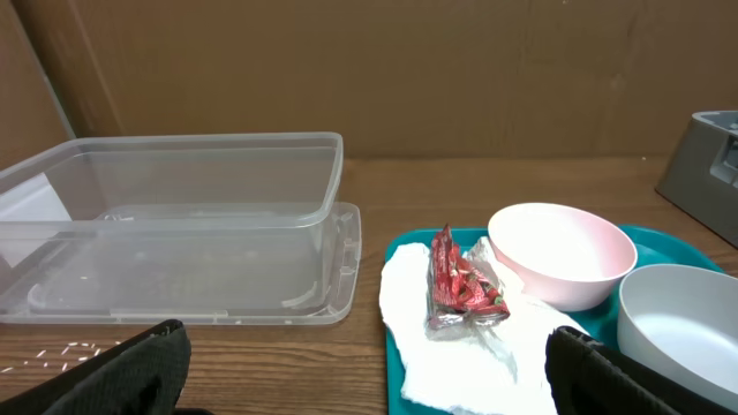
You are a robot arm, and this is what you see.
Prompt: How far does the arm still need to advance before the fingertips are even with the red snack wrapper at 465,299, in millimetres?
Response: 168 mm

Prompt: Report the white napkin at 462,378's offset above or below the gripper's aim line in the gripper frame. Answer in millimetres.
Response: 141 mm down

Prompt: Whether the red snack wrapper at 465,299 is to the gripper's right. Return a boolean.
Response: True

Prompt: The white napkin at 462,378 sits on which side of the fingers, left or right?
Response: Right

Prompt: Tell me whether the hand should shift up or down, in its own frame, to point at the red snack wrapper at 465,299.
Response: Down

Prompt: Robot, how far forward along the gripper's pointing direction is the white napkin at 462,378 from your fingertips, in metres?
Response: 0.105 m

